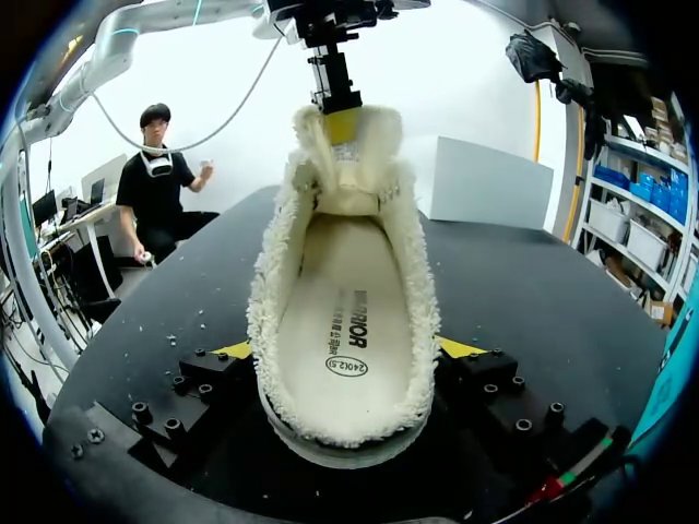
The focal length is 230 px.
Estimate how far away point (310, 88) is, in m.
1.09
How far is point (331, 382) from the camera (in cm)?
7.8
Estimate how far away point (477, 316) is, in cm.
15.4
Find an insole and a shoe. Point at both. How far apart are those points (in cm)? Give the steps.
Insole: at (345, 346), depth ≈ 9.9 cm
Shoe: at (357, 366), depth ≈ 8.8 cm
Offset across the image ≈ 0.7 cm
Depth offset = 9.9 - 8.8 = 1.1 cm
Straight-line distance = sqrt(offset across the image^2 + depth offset^2) = sqrt(0.7^2 + 1.1^2) = 1.3 cm
